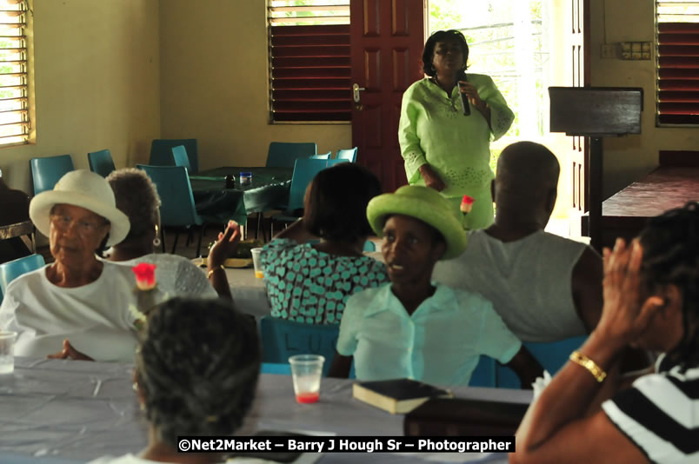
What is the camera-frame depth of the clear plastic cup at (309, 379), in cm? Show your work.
Opposite edges: (306, 354), (306, 403)
Physical span across the view ~ 11.0 cm
Span in pixels = 403 - 354 = 49 px
Focal length ~ 970 px
Depth = focal length * physical span / span in pixels = 970 * 11.0 / 49 = 217.8 cm
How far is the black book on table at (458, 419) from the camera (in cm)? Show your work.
Opposite edges: (404, 416), (523, 416)
Physical span across the view ~ 23.1 cm
Span in pixels = 523 - 404 = 119 px
Depth = focal length * physical span / span in pixels = 970 * 23.1 / 119 = 188.3 cm
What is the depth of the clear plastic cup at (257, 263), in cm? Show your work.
Opposite edges: (256, 247), (258, 278)
Physical span across the view ~ 12.5 cm
Span in pixels = sqrt((258 - 256)**2 + (278 - 247)**2) = 31 px
Depth = focal length * physical span / span in pixels = 970 * 12.5 / 31 = 391.1 cm
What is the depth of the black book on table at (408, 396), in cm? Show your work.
Opposite edges: (353, 396), (451, 396)
Physical span across the view ~ 21.2 cm
Span in pixels = 451 - 353 = 98 px
Depth = focal length * physical span / span in pixels = 970 * 21.2 / 98 = 209.8 cm
